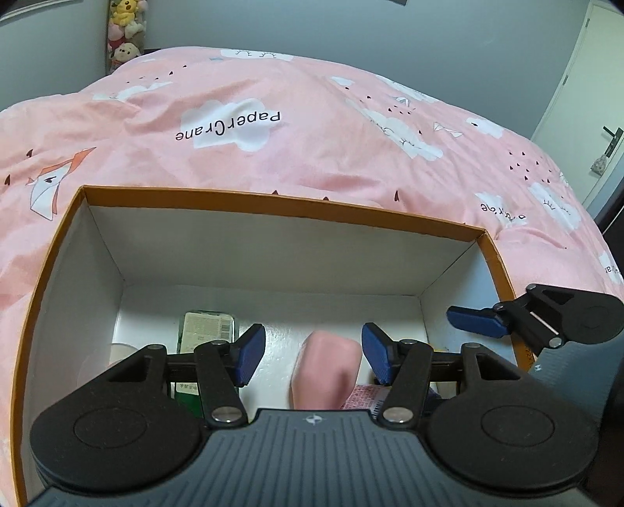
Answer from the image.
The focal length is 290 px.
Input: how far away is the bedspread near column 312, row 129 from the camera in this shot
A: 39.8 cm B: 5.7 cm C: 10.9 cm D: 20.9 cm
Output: A
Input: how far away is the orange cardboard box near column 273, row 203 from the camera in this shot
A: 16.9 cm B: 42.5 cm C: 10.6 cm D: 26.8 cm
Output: A
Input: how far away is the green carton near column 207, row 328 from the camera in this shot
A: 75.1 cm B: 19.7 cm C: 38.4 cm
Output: B
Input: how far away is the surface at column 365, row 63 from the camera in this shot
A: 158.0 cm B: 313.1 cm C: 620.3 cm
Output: A
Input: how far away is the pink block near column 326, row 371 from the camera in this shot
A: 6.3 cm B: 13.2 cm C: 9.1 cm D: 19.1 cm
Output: D
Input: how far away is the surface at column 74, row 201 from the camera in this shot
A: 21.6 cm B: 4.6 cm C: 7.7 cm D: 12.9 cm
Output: D
